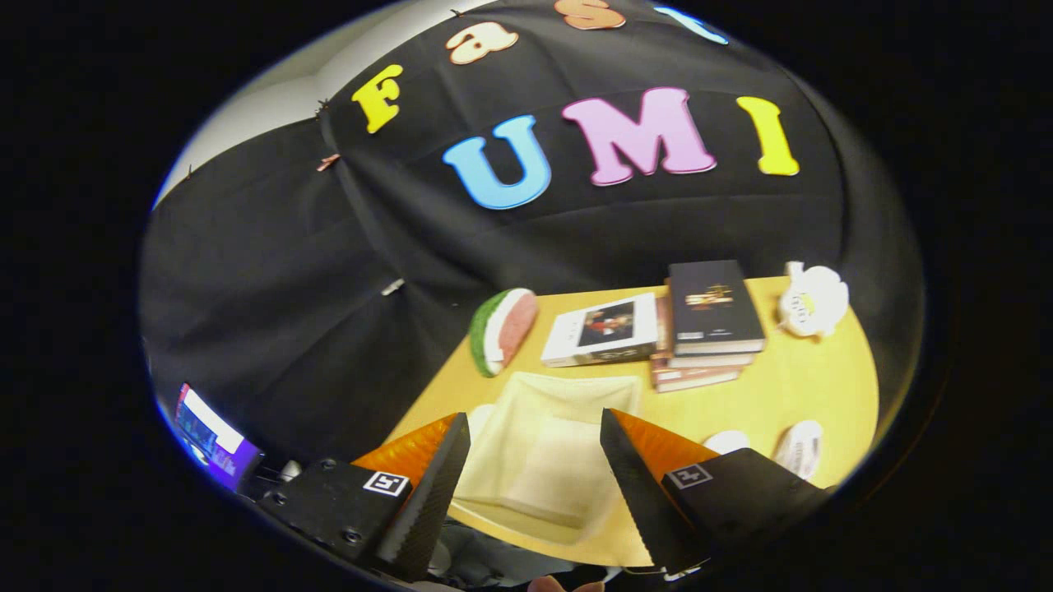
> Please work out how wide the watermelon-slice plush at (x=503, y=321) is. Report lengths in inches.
About 5.6 inches.
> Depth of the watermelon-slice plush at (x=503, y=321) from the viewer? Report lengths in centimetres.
65.2 centimetres.
